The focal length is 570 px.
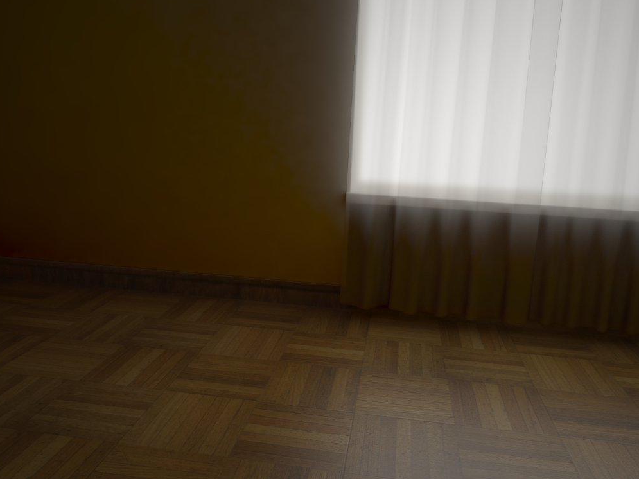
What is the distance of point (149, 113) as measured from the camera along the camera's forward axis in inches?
90.5

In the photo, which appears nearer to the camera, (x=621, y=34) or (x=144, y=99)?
(x=621, y=34)

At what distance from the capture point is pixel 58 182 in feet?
7.94

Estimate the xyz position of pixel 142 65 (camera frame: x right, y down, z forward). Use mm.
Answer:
(-720, -707, 2262)

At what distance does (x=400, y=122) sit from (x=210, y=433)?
1.28 metres

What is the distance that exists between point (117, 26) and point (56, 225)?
890 mm

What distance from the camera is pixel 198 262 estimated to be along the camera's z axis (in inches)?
94.3

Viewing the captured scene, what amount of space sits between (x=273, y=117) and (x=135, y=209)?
0.71 m

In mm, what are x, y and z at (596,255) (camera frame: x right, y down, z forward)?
(1013, 59, 2082)

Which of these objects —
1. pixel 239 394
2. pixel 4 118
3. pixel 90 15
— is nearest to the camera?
pixel 239 394

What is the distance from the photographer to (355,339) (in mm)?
2023

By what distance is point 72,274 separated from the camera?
249 centimetres

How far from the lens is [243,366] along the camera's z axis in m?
1.78

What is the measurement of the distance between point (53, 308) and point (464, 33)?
1.84m

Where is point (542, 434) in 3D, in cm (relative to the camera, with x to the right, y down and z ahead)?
(56, 49, 147)

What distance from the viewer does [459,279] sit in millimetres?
2181

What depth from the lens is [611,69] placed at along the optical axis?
6.36 ft

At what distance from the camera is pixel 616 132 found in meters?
1.98

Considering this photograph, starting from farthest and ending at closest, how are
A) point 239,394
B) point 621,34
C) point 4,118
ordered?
point 4,118, point 621,34, point 239,394

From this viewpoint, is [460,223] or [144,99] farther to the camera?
[144,99]

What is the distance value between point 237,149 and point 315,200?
0.38 meters

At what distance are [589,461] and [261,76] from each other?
5.46 ft
